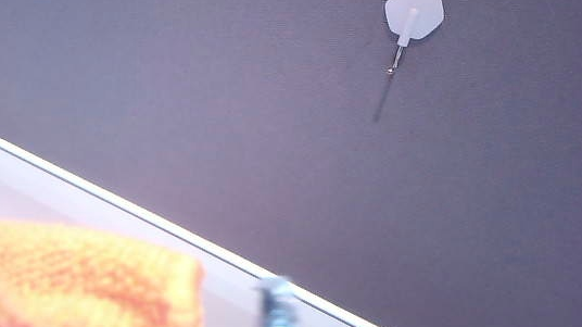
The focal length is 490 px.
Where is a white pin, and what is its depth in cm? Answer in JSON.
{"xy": [414, 12], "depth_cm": 27.3}
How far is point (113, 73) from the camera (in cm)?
36.6
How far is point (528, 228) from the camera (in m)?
0.299
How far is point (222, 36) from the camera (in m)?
0.322
